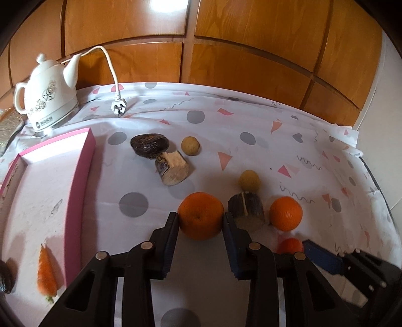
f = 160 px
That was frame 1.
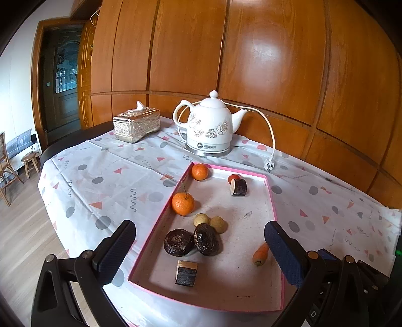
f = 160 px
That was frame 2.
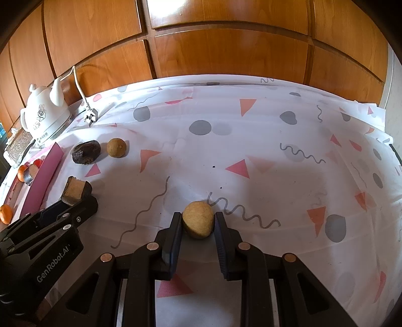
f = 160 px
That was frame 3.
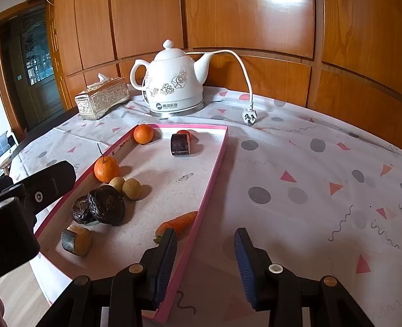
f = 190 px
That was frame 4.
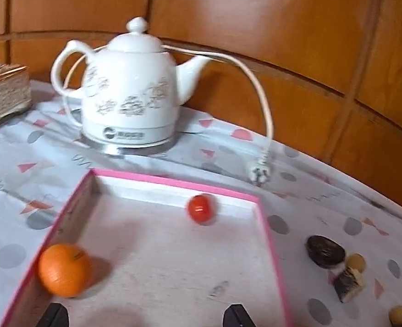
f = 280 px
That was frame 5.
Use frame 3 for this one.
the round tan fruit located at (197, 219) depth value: 10.7 centimeters
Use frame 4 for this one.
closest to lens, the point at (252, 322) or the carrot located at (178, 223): the point at (252, 322)
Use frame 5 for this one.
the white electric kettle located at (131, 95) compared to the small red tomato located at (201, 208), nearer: the small red tomato
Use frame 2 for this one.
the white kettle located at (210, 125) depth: 42.0 centimeters
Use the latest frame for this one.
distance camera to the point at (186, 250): 24.7 centimeters
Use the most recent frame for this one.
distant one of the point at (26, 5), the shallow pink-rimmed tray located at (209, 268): the point at (26, 5)
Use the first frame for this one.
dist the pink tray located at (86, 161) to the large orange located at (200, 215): 15.5 centimeters
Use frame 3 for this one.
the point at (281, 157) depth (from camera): 15.9 centimeters
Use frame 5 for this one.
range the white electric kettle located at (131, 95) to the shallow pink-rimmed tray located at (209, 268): 23.9 centimeters
